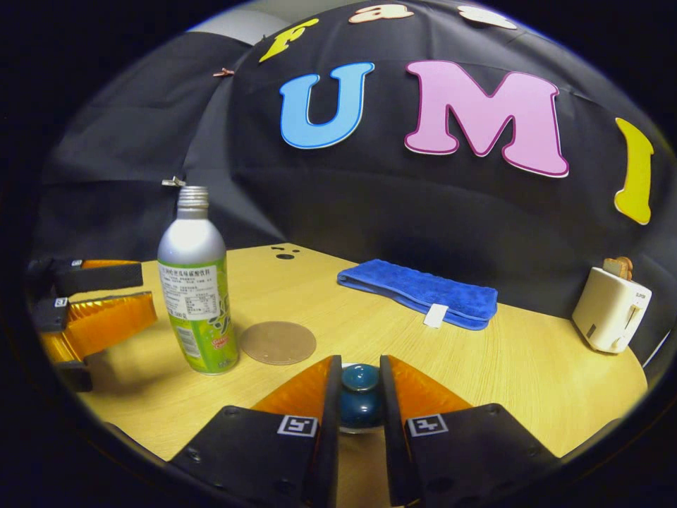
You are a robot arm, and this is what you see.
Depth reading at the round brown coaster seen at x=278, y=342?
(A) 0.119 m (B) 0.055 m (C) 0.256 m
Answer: C
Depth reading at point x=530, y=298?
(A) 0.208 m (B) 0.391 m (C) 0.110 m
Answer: B
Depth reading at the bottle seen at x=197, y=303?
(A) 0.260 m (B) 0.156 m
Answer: B
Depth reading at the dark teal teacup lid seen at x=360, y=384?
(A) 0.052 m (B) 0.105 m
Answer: B
